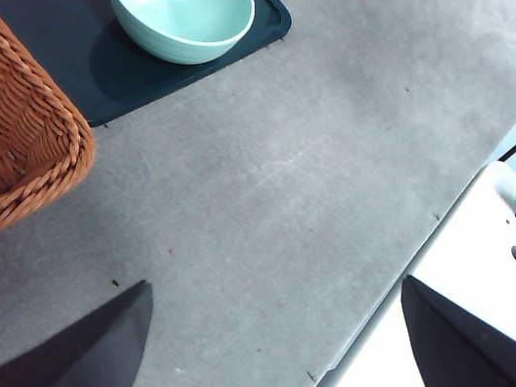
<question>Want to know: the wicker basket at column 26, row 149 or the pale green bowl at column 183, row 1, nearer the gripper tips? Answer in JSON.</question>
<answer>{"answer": "wicker basket"}</answer>
